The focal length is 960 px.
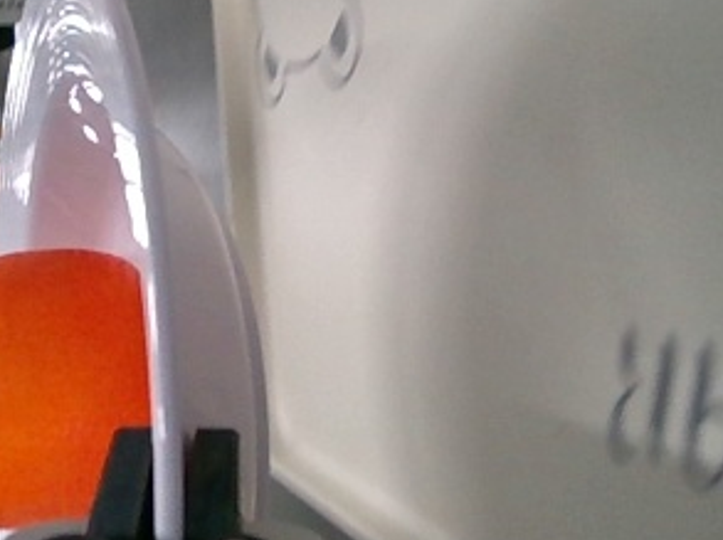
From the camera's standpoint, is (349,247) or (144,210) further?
(349,247)

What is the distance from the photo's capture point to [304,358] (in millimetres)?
393

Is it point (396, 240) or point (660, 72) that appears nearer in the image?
point (660, 72)

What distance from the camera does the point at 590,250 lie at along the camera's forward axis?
0.766ft

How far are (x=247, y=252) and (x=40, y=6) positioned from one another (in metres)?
0.21

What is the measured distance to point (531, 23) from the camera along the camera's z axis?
0.790ft

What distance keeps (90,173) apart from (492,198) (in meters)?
0.11

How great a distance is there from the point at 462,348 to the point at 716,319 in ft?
0.31

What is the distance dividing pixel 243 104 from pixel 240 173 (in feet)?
0.10

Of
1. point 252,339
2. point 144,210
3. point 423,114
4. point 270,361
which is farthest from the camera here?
point 270,361

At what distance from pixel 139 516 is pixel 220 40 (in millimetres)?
325

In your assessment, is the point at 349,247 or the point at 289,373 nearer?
the point at 349,247

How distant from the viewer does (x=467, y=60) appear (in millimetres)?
267

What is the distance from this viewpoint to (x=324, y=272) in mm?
368

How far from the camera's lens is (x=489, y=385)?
277 mm

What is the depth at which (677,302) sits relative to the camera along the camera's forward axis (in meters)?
0.21

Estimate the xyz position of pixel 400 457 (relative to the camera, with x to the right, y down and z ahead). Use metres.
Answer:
(0.012, 0.061, 0.328)

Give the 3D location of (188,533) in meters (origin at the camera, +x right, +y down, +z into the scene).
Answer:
(-0.023, 0.035, 0.130)

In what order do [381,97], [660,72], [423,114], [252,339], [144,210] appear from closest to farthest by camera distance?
[144,210] → [252,339] → [660,72] → [423,114] → [381,97]

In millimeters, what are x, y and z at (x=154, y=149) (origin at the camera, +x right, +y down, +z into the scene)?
(-34, -20, 154)

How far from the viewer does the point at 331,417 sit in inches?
14.84

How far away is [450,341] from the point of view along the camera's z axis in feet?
0.96

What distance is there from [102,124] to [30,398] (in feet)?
0.27
